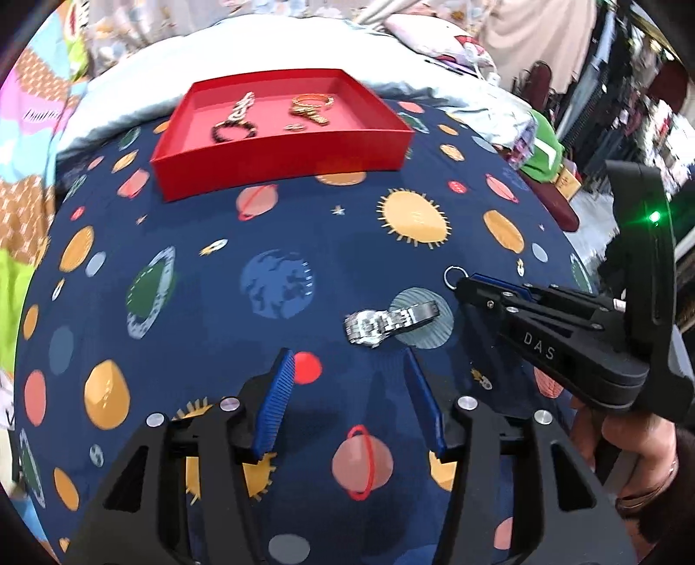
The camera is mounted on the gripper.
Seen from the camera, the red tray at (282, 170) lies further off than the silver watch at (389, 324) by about 6.1 centimetres.
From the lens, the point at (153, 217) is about 19.1 centimetres away.
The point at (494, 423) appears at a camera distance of 6.4 centimetres.
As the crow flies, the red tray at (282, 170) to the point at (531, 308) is 22.0 centimetres.
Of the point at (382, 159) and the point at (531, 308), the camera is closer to the point at (531, 308).
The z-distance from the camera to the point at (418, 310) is 17.0 centimetres.
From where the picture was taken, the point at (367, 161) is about 24.3 centimetres away.
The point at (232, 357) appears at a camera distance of 14.8 centimetres.
